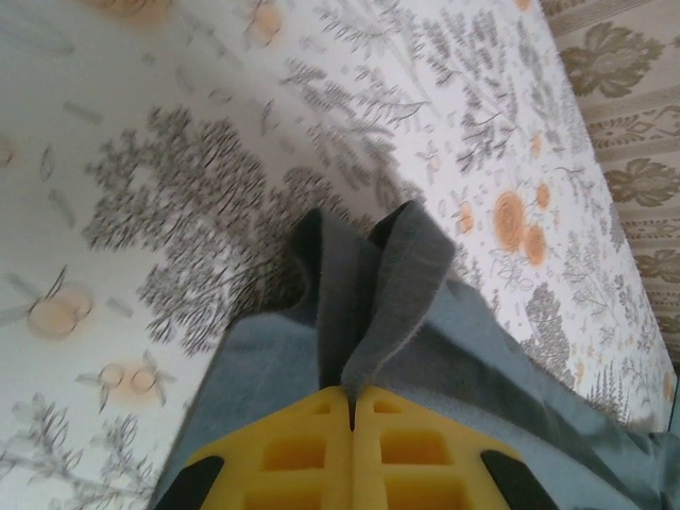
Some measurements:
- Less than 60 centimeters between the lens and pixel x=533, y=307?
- yes
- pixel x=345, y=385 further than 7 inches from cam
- no
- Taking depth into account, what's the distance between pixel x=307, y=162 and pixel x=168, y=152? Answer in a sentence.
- The straight-line distance between pixel x=307, y=162 and pixel x=168, y=152 is 5.3 centimeters.
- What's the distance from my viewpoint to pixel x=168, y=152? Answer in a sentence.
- The distance from the camera to pixel x=168, y=152 is 12.7 centimeters.
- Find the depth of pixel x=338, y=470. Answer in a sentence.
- Pixel x=338, y=470 is at a depth of 6.0 centimeters.
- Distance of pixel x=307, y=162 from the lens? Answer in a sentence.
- The z-distance from the camera to pixel x=307, y=162 is 16.2 centimeters.
